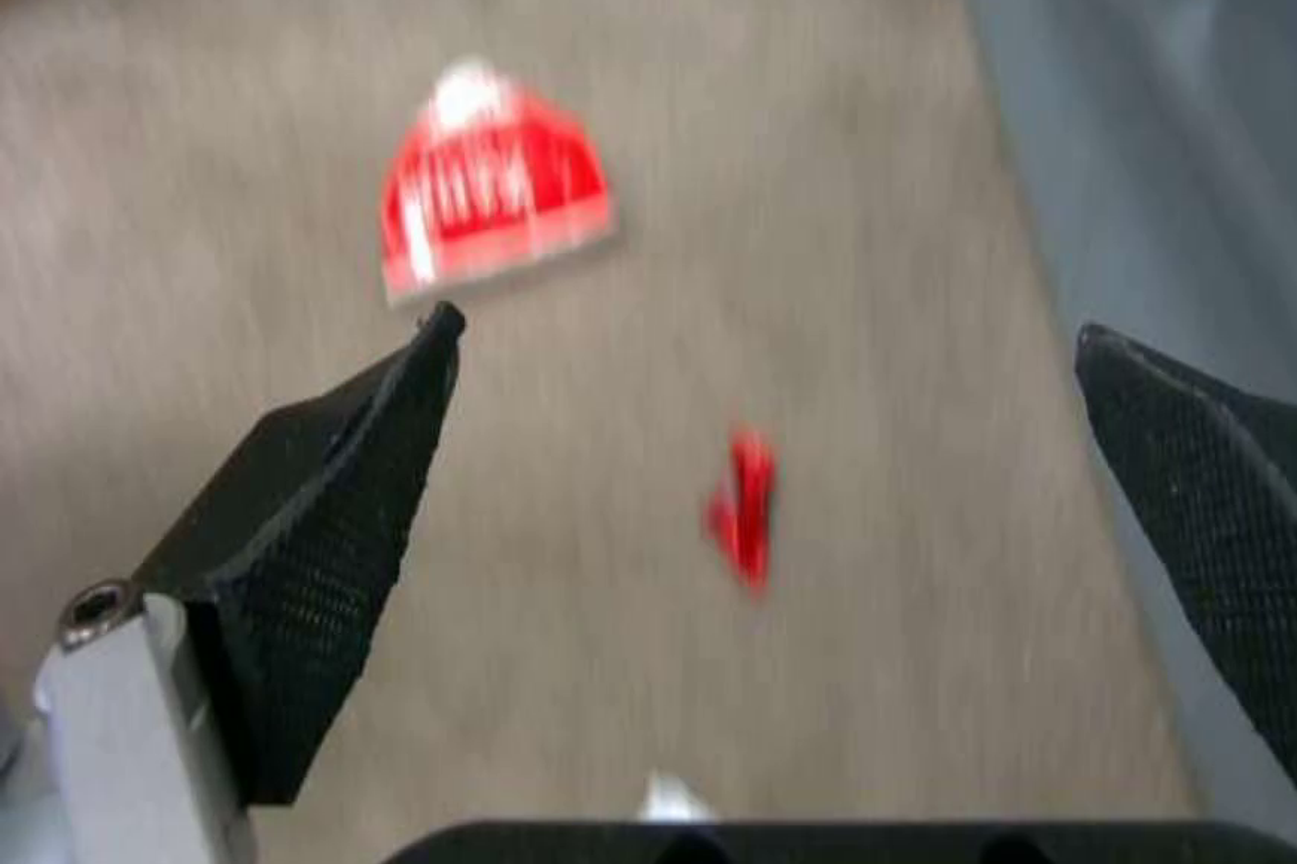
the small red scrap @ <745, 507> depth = 40 centimeters
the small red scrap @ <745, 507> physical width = 4 centimeters
